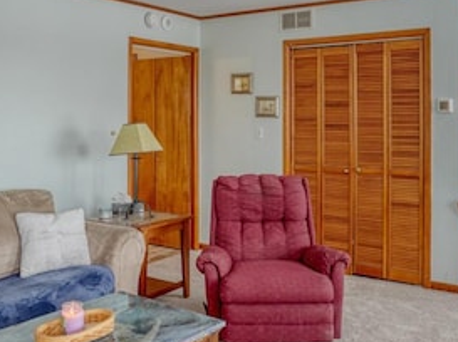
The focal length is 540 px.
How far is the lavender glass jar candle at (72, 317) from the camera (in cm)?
221.3
